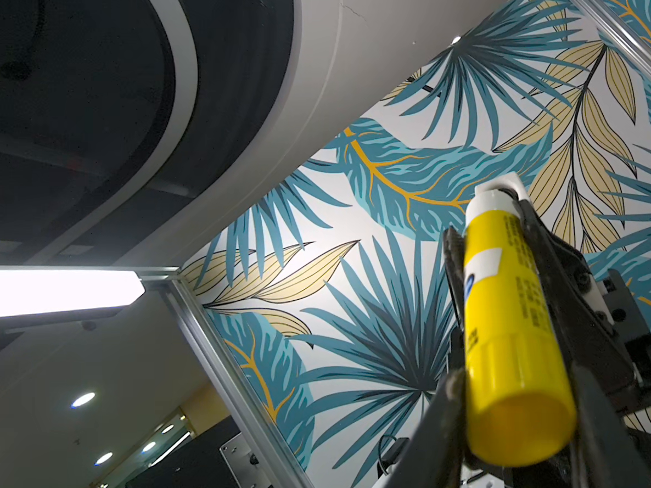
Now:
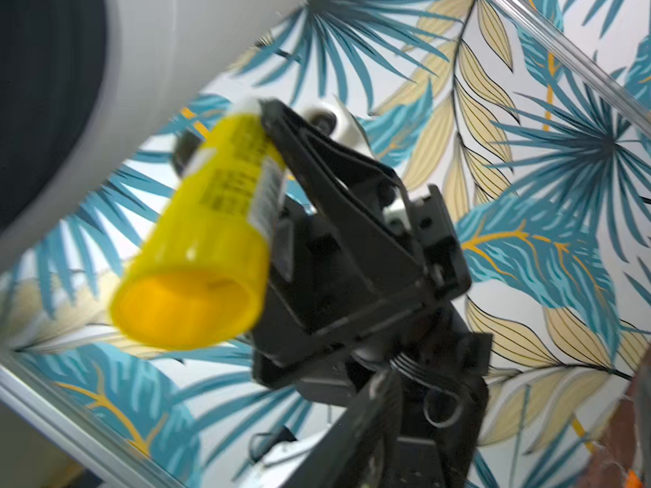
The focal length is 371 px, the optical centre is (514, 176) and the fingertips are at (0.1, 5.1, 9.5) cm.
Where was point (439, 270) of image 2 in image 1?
[637, 369]
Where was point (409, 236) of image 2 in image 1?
[616, 334]
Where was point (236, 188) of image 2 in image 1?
[536, 300]
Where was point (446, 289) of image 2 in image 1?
[645, 390]
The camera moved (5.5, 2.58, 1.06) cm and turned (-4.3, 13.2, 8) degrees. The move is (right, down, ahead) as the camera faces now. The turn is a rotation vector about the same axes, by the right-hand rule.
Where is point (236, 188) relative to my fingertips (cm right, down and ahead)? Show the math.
Same point in image 1: (536, 300)
Lens distortion: small
With the camera's turn undone = (536, 300) rotated by (4.3, -13.2, -8) degrees = (466, 272)
Shift in x = 466 − 236 = 230 px
Pixels from centre = 466 − 514 = -48 px
Depth = (focal length × move right − pixels from centre × move ahead) / shift = (371 × 5.5 − (-48) × 1.06) / 230 = (2040.5 − (-50.88)) / 230 = 2091.38 / 230 = 9.1 cm
Right of the camera = (x − centre x) × depth / focal length = (236 − 514) × 9.1 / 371 = -6.8 cm
Down from the camera = (y − centre y) × depth / focal length = (188 − 176) × 9.1 / 371 = 0.3 cm
From the fingertips = (right, down, depth) − fingertips = (-6.8, 0.3, 9.1) − (0.1, 5.1, 9.5) = (-6.9, -4.8, -0.4) cm
Between the fingers? no
